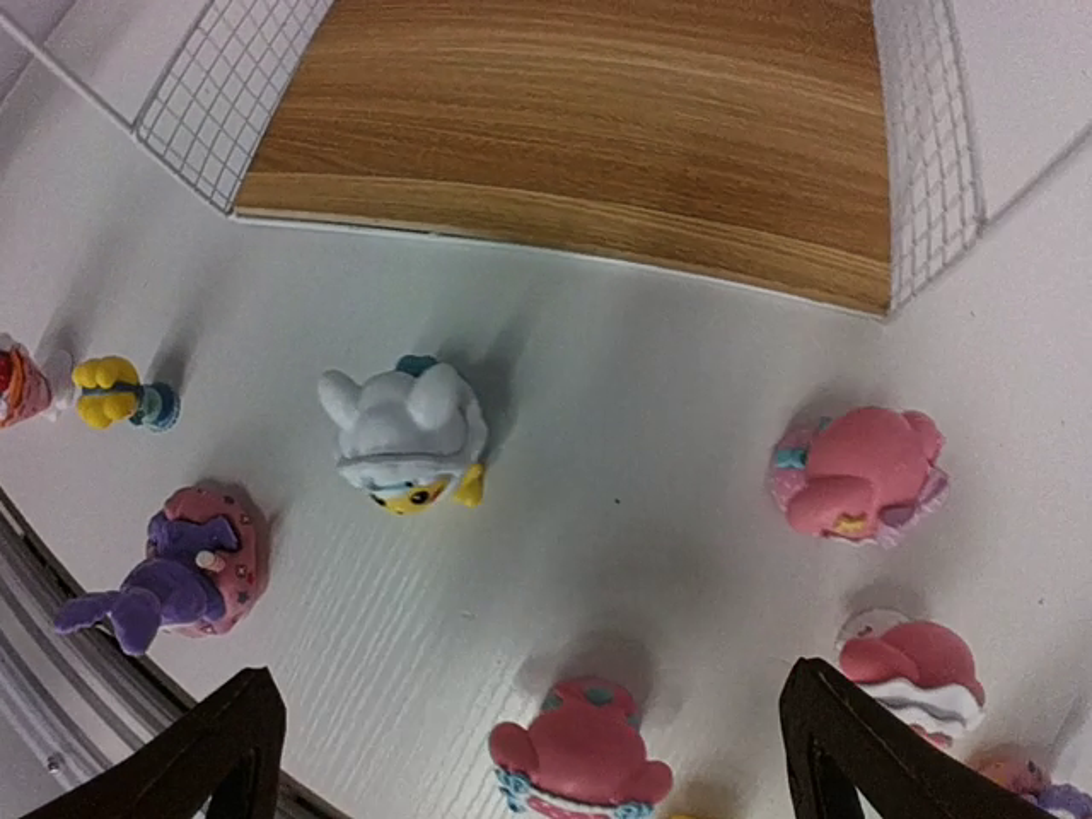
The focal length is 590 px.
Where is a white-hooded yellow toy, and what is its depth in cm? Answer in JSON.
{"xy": [412, 425], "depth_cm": 16.0}
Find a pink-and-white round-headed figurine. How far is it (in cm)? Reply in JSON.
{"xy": [577, 763], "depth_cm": 14.6}
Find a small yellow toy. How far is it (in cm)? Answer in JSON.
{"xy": [111, 391], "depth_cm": 19.9}
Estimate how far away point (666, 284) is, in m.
0.220
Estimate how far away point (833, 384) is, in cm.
20.5
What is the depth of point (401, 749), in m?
0.202
